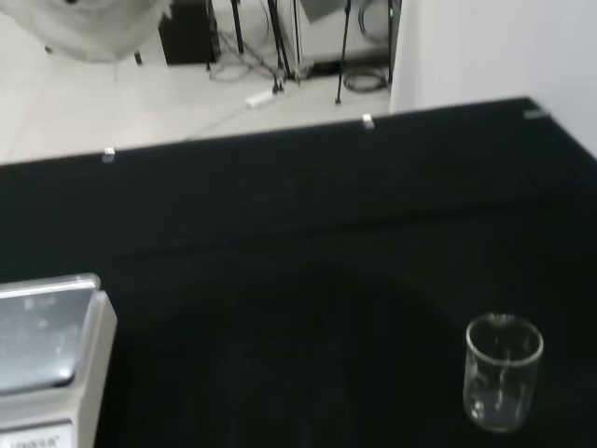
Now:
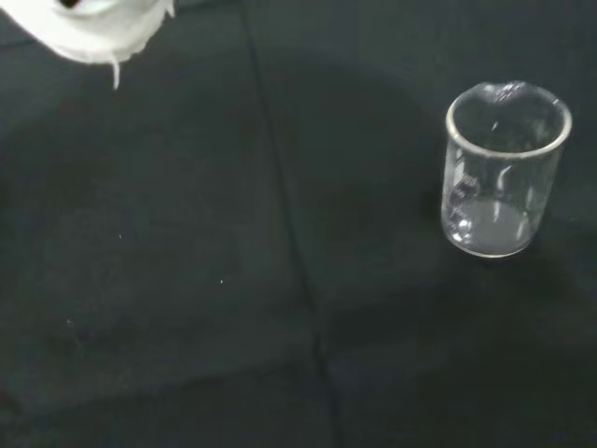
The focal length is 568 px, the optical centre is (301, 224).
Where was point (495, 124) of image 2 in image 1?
[496, 340]
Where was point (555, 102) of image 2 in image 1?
[534, 329]
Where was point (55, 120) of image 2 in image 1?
[183, 309]
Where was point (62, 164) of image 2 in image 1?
[190, 342]
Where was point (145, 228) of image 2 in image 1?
[251, 393]
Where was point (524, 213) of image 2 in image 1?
[519, 401]
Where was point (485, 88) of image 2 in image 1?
[490, 316]
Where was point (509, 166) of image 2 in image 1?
[507, 368]
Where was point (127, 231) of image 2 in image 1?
[239, 394]
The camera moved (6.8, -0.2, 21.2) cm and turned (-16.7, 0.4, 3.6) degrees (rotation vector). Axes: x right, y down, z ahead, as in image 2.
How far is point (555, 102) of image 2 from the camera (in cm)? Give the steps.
In image 1: (534, 329)
Lens distortion: small
With the camera's turn undone = (534, 329) rotated by (16.7, -0.4, -3.6) degrees = (529, 147)
Shift in y = 147 - 102 = 45 px
Pixels from centre = 147 - 224 = -77 px
Depth = (focal length * move down - pixels from centre * move ahead) / shift = (568 * (-0.2) - (-77) * 21.2) / 45 = (-113.6 - (-1632.4)) / 45 = 1518.8 / 45 = 33.8 cm
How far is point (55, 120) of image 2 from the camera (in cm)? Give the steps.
In image 1: (183, 309)
Lens distortion: small
With the camera's turn undone = (183, 309) rotated by (16.7, -0.4, -3.6) degrees = (179, 150)
Shift in x = 179 - 55 = 124 px
Pixels from centre = 179 - 301 = -122 px
Depth = (focal length * move right - pixels from centre * move ahead) / shift = (568 * 6.8 - (-122) * 21.2) / 124 = (3862.4 - (-2586.4)) / 124 = 6448.8 / 124 = 52.0 cm
